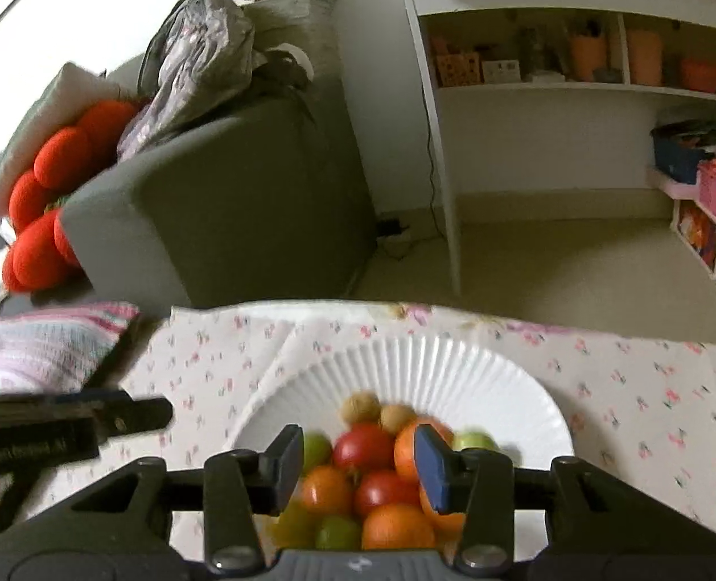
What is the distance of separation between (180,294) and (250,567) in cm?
47.8

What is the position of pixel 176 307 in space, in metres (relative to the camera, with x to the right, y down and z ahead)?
(-0.226, 0.018, 0.495)

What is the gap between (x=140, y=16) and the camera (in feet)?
3.276

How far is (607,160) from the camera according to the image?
1060 millimetres

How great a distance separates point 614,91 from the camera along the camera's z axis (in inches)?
36.92

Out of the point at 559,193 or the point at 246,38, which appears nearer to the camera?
the point at 246,38

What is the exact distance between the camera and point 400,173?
1190 mm

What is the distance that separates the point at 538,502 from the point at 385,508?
0.444 feet

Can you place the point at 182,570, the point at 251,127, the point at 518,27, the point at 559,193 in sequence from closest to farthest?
1. the point at 182,570
2. the point at 251,127
3. the point at 518,27
4. the point at 559,193

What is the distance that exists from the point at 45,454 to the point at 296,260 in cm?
63.2

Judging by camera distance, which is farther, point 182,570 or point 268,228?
point 268,228

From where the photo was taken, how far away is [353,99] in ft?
3.599

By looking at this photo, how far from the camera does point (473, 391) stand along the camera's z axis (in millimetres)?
269

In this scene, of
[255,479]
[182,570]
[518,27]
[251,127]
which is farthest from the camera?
[518,27]

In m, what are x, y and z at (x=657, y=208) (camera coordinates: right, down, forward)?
(0.935, -0.284, 1.070)

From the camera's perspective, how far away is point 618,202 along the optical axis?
1105mm

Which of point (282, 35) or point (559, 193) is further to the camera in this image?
point (559, 193)

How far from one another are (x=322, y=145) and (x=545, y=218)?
73.8 centimetres

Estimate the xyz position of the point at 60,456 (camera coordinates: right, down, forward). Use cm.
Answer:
(-11.2, 5.9, 12.0)

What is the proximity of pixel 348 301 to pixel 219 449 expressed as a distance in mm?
707

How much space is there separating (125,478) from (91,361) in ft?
1.422

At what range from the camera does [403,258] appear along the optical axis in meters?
1.171

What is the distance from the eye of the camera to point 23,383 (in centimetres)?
36.1
